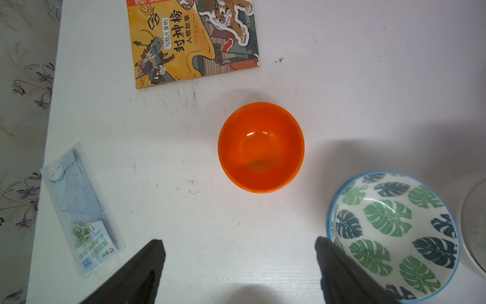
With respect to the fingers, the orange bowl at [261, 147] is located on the right.
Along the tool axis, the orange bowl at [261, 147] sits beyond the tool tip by 7 in.
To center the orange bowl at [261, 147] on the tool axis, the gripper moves 1 in to the right and 1 in down.
